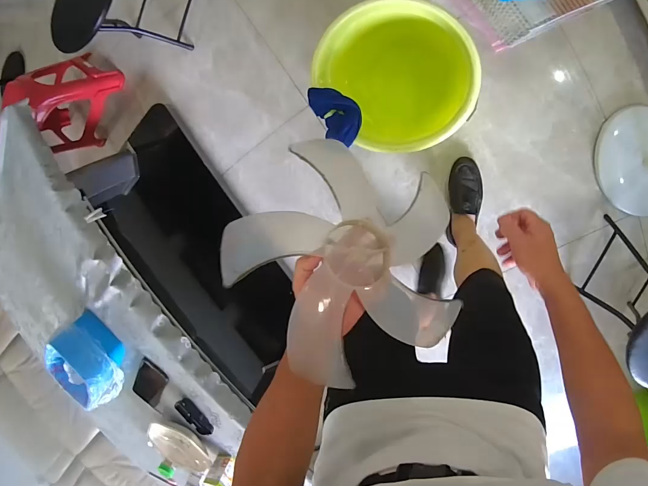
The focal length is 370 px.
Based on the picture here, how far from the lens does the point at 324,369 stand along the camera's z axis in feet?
1.438

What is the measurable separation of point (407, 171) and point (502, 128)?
320 millimetres

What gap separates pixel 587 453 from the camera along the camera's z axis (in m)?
0.290

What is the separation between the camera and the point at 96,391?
0.681 m

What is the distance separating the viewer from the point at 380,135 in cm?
80.5

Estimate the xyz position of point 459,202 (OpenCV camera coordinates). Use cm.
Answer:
(39.7, -12.9, 105.3)

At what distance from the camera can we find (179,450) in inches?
32.72

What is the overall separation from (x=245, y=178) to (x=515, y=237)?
3.180ft

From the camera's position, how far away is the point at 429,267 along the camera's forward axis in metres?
1.160

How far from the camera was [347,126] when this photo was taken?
799 millimetres

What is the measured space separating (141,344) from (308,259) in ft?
1.703

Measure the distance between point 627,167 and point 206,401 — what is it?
4.288ft

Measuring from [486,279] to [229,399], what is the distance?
64.4 centimetres

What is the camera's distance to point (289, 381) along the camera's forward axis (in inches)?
17.28

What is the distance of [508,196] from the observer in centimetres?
102.2

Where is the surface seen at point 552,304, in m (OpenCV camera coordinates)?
(0.292, 0.073, 0.407)

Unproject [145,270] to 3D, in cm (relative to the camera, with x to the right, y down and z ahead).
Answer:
(-97.3, 11.2, 184.3)
